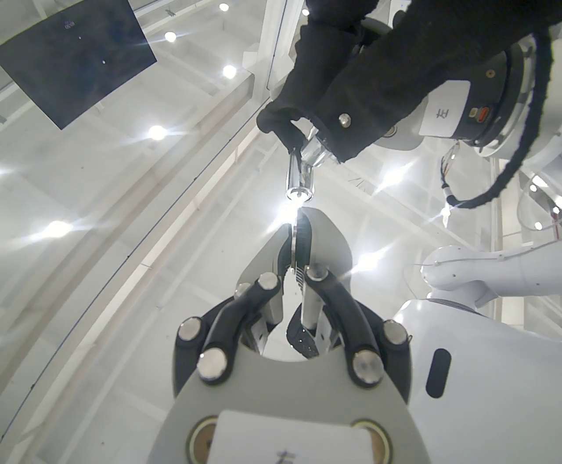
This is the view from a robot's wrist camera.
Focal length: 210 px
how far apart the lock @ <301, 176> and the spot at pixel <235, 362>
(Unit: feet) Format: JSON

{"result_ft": 0.3}

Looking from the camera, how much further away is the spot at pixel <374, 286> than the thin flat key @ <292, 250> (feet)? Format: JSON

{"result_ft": 12.1}

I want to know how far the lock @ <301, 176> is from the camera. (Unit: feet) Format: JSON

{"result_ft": 0.4}

